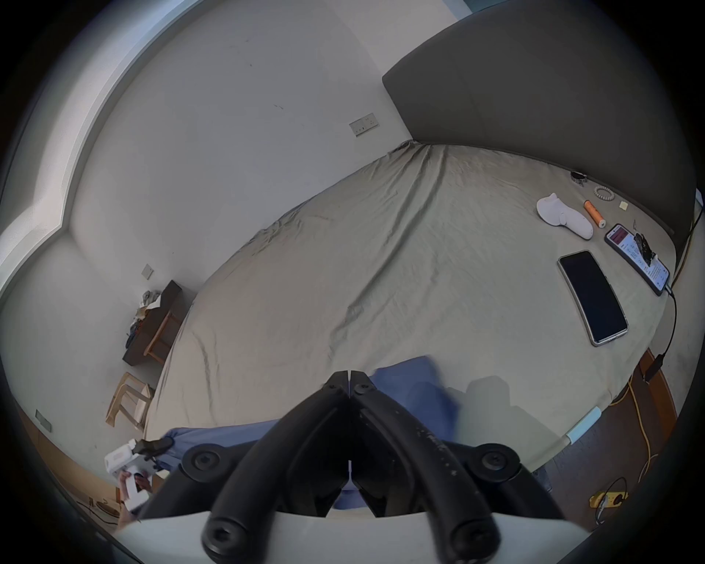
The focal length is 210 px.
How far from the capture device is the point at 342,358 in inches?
13.38

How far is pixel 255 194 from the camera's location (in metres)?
1.24

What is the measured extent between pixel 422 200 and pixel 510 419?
0.56 m

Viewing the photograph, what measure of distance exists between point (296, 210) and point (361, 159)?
0.55m

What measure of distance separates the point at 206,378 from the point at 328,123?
1.44m

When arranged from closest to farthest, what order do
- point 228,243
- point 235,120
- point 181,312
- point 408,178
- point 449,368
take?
point 449,368 → point 408,178 → point 235,120 → point 228,243 → point 181,312

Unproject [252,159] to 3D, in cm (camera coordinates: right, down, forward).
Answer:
(-64.5, -79.7, 109.6)

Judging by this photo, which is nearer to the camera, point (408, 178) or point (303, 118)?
point (408, 178)

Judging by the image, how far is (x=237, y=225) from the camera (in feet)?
4.36

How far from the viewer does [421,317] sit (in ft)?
1.04

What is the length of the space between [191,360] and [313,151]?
4.341 feet

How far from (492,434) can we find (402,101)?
1.43 meters

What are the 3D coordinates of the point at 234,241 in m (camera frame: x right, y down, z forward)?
(-0.896, -0.308, 1.395)

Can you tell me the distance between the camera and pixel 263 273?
32.23 inches

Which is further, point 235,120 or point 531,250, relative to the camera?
point 235,120

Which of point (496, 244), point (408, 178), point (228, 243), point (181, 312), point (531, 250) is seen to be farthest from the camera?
point (181, 312)

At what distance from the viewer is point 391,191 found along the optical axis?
71.3 centimetres

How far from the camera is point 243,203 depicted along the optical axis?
1.25 metres

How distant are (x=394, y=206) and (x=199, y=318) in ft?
3.68

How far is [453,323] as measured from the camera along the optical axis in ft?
0.92

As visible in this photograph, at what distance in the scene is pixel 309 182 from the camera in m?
1.26

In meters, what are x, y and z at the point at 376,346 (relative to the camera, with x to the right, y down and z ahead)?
(0.038, 0.103, 0.324)

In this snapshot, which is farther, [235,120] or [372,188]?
[235,120]
